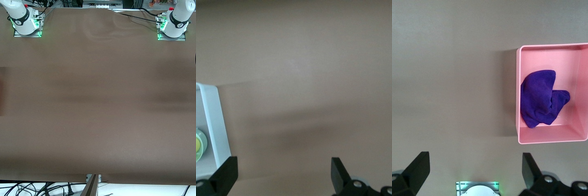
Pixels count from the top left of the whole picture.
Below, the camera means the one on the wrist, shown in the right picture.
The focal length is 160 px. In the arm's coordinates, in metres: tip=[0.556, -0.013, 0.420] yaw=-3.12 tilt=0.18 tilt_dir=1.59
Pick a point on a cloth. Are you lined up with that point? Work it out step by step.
Cloth: pixel (540, 100)
Going straight down, the gripper lands at: (483, 81)
Gap right in the image: about 0.196 m
Gap up in the image: about -0.063 m
Image right, in the arm's axes = (cos(yaw), sin(yaw)) = (cos(-3.12), sin(-3.12)) = (-1.000, -0.022)
Image up, in the arm's axes = (-sin(yaw), cos(yaw)) = (0.022, -1.000)
Move = gap right * image right + gap up * image up = 0.196 * (-1.000, -0.022) + (-0.063) * (0.022, -1.000) = (-0.197, 0.059) m
Target = tip + move = (0.556, -0.013) + (-0.197, 0.059) = (0.359, 0.046) m
Distance to move = sqrt((-0.197)^2 + 0.059^2) = 0.206 m
Lined up (within 0.02 m)? 0.206 >= 0.02, so no
